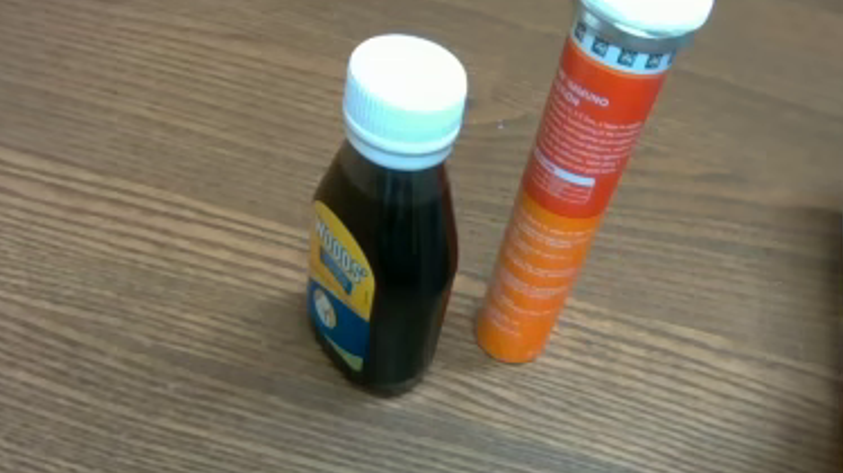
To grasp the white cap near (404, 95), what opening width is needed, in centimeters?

2.8

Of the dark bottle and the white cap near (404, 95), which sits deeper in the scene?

dark bottle

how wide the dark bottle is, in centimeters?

4.0

